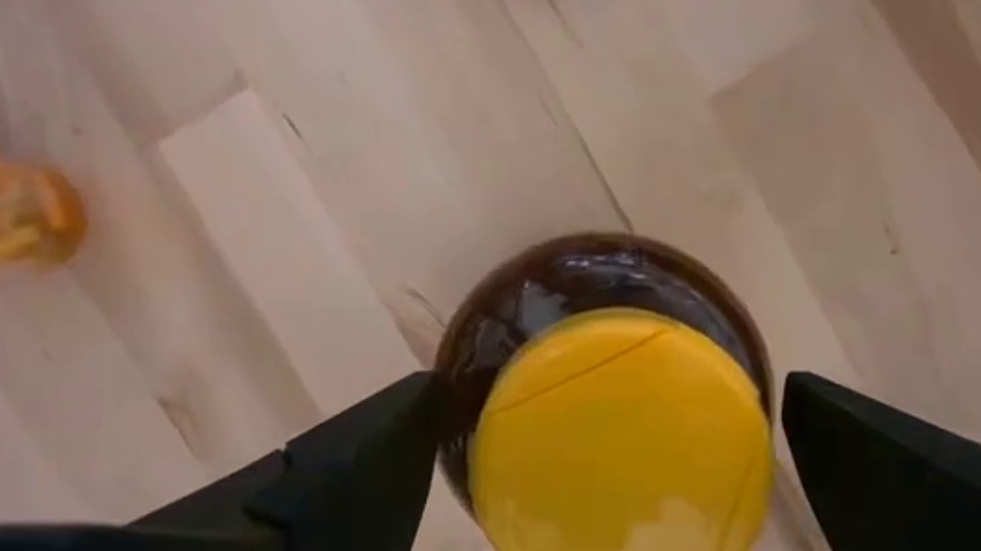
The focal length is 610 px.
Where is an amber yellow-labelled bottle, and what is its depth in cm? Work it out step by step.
Pixel: (25, 213)
Edge pixels: (25, 166), (25, 260)
Span in pixels = 260 - 166 = 94 px
Actual span ≈ 3.3 cm
Depth = focal length · actual span / span in pixels = 610 · 3.3 / 94 = 21.4 cm
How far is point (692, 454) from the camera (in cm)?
8.8
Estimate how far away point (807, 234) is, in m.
0.23
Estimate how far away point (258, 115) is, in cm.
21.6
